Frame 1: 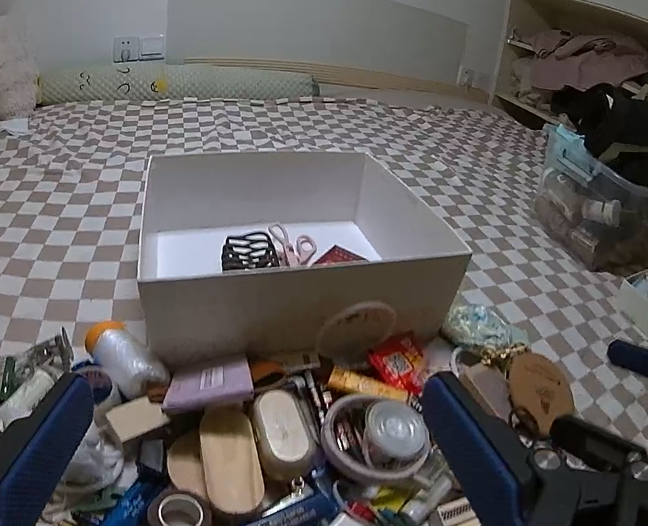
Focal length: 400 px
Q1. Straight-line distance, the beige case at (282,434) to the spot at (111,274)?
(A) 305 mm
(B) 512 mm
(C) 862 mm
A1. A

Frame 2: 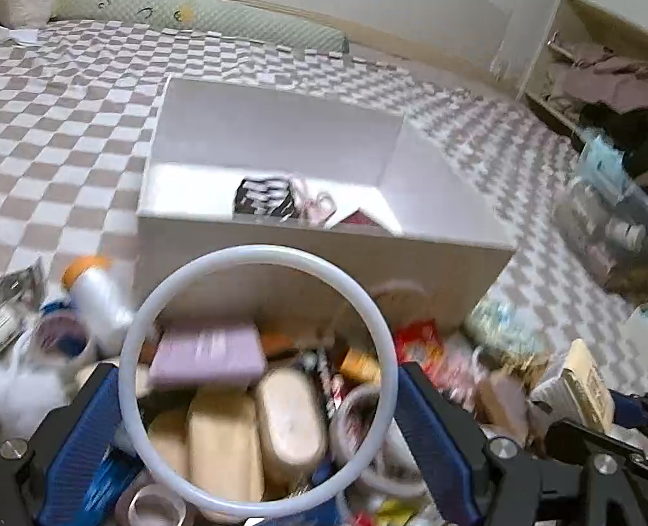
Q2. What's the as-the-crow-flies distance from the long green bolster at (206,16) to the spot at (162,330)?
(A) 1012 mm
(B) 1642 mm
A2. A

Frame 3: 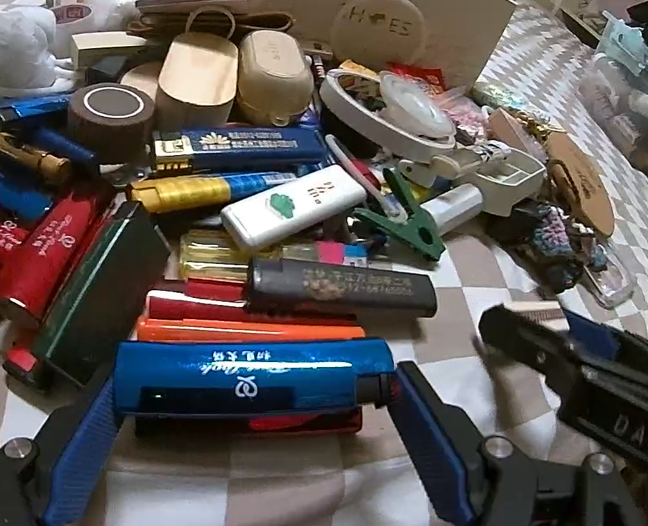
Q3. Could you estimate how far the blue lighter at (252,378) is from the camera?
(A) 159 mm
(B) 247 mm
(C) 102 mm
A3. C

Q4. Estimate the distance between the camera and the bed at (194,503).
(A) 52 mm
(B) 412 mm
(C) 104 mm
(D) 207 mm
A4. C

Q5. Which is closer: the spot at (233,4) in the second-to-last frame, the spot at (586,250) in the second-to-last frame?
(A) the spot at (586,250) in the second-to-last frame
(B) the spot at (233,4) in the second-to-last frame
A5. A

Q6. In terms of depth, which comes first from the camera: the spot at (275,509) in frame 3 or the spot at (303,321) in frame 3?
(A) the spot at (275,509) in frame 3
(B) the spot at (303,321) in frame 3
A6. A

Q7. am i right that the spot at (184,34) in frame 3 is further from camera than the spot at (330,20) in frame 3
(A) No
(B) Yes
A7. A

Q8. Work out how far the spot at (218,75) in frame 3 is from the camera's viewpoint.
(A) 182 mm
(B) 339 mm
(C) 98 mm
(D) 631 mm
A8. A

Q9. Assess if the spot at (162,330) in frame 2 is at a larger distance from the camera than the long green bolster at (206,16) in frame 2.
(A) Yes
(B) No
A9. B

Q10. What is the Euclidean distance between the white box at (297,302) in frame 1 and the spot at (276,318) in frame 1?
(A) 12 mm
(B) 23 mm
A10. B

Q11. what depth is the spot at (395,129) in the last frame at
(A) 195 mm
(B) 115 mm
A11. A

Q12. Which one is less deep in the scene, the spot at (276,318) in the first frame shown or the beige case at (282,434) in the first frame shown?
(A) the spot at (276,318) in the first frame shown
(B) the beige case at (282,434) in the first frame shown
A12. B

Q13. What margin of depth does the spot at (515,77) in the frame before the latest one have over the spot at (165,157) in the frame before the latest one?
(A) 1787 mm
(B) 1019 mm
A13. B

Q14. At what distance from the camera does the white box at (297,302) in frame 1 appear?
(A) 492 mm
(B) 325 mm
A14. B

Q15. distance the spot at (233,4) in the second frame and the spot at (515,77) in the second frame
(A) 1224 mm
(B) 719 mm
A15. A

